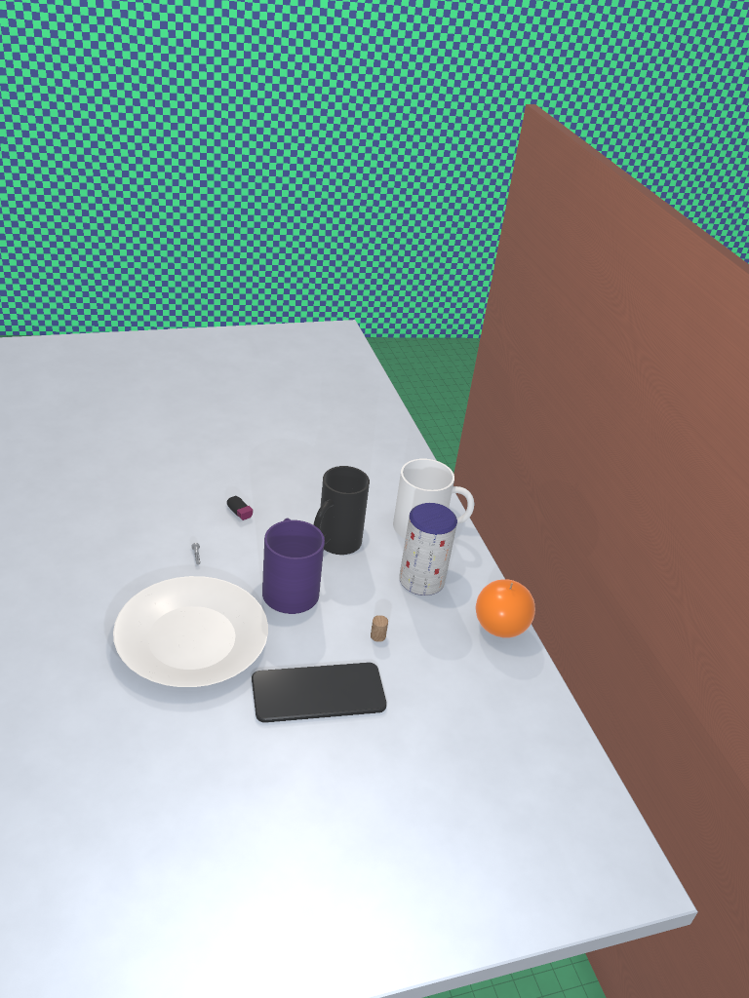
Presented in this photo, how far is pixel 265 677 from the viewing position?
1185mm

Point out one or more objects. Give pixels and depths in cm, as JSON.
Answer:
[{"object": "phone", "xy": [317, 692], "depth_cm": 117.5}, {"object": "mug", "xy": [342, 509], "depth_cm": 133.9}]

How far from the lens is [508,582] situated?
127.6 centimetres

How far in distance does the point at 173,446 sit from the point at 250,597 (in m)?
0.392

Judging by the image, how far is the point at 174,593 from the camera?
50.30 inches

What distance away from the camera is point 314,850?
3.335ft

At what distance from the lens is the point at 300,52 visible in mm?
3135

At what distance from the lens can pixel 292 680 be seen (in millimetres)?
1186

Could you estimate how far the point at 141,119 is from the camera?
3.179 metres

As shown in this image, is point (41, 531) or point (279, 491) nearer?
point (41, 531)

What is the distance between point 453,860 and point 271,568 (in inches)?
17.07

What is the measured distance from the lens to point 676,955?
1.606 metres

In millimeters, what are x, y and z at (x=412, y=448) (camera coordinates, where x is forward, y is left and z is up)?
(1624, -64, 86)

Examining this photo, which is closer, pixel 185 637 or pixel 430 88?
pixel 185 637

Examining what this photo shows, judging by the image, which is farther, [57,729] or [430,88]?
[430,88]

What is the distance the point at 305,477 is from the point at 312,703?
468 mm

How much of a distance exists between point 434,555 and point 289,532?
0.657 feet

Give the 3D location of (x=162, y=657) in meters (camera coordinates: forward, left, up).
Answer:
(1.199, 0.268, -0.200)
